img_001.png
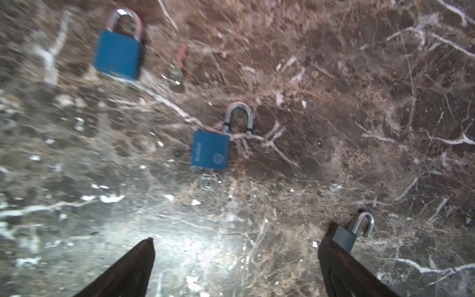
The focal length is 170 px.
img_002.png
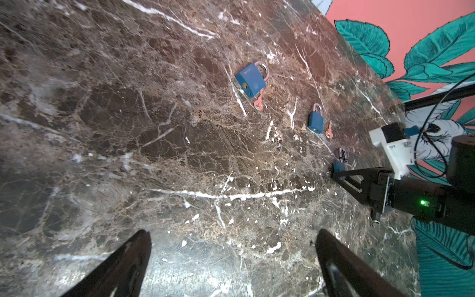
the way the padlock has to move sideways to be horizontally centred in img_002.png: left.
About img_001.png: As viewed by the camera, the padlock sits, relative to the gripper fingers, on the left.
